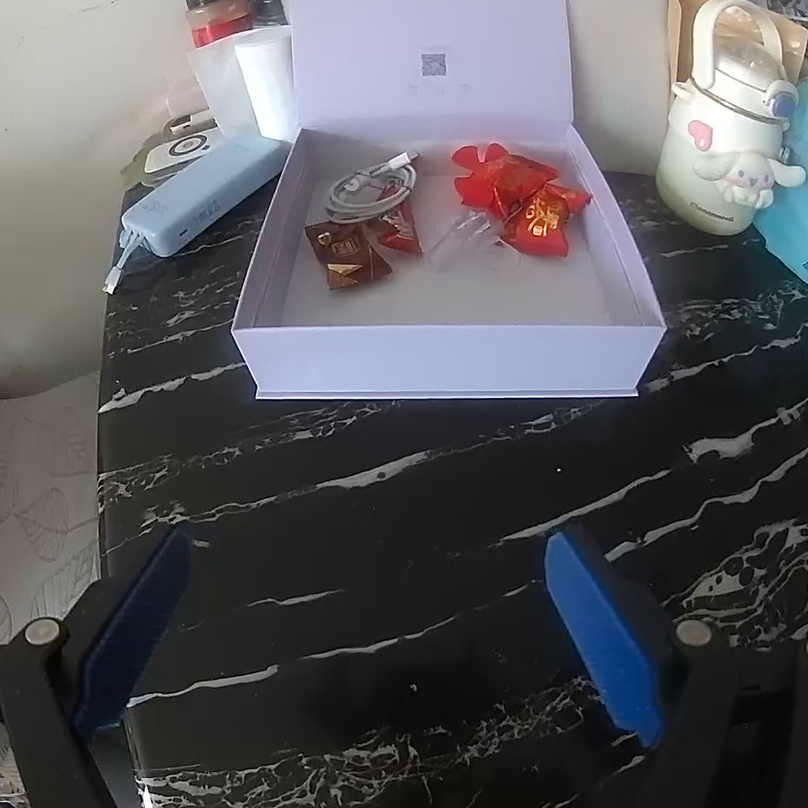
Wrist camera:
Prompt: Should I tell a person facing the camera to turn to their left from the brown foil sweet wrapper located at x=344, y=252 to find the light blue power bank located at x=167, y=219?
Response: no

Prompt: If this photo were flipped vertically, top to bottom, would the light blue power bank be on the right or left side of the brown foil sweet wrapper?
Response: left

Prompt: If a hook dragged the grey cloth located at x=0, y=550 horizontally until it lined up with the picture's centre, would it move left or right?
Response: right

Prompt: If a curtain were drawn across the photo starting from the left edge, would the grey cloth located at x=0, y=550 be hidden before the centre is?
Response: yes

